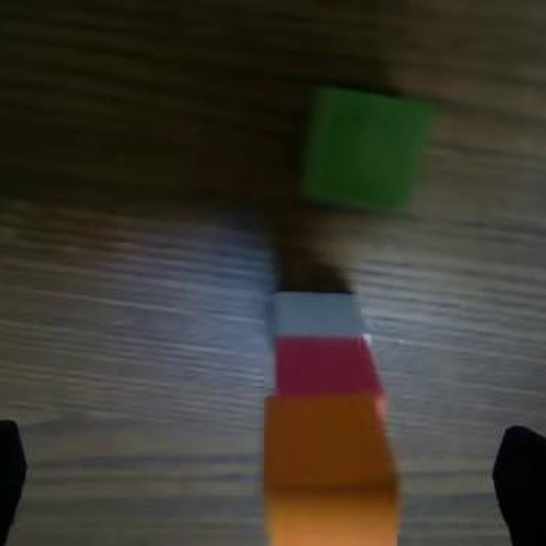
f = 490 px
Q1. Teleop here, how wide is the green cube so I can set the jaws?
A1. 2.7 cm

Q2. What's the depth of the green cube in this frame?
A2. 11.6 cm

